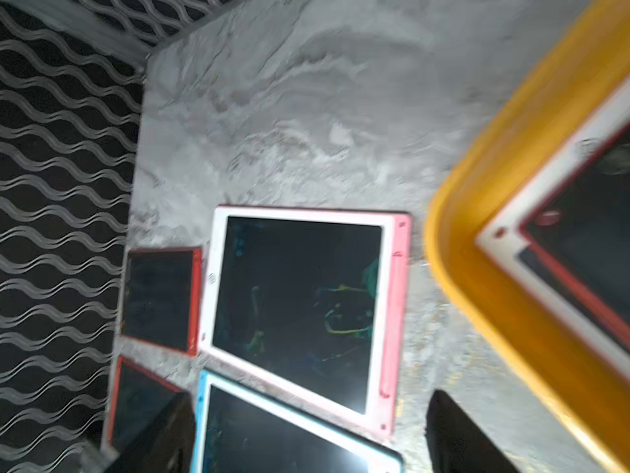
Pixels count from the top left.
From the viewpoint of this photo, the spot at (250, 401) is 39.0 centimetres away.
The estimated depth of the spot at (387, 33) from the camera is 34.0 centimetres.
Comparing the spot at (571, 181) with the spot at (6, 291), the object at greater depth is the spot at (6, 291).
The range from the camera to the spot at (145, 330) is 54.3 centimetres.
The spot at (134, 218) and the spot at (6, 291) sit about 21.6 centimetres from each other.
